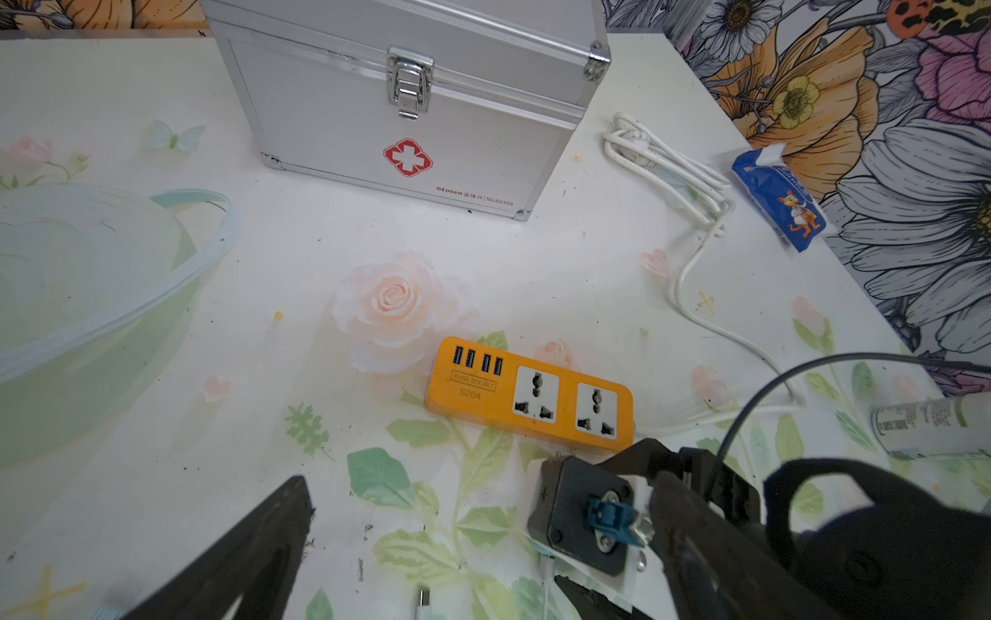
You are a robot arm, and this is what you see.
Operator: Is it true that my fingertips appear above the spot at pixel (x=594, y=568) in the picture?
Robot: Yes.
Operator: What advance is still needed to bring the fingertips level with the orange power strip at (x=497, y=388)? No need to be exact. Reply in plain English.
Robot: Along the tool axis, the orange power strip at (x=497, y=388) sits beyond the tool tip by 14 cm.
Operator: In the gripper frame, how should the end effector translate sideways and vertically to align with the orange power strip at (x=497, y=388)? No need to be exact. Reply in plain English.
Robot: The sideways and vertical offset from the gripper's axis to the orange power strip at (x=497, y=388) is 1 cm right and 8 cm down.
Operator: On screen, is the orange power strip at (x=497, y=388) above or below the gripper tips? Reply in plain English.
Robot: The orange power strip at (x=497, y=388) appears above the gripper tips in the picture.
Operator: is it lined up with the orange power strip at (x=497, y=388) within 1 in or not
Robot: No
